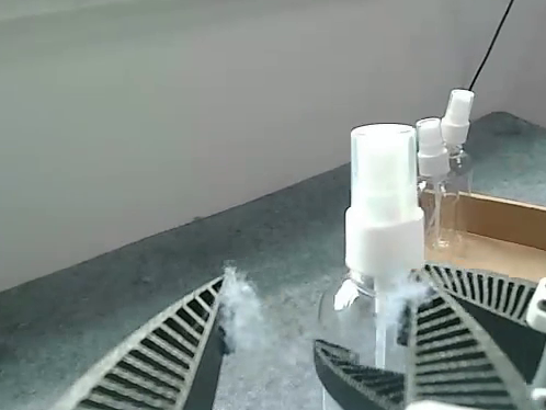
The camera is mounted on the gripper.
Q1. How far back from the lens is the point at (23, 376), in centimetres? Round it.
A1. 38 centimetres from the camera.

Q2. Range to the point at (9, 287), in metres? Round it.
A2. 0.48 metres, roughly.

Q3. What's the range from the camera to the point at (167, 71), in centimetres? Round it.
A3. Somewhere near 48 centimetres.

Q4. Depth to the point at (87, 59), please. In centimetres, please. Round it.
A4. Looks like 44 centimetres.

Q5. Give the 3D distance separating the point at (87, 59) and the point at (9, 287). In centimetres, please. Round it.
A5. Somewhere around 23 centimetres.

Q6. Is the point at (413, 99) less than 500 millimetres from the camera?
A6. No

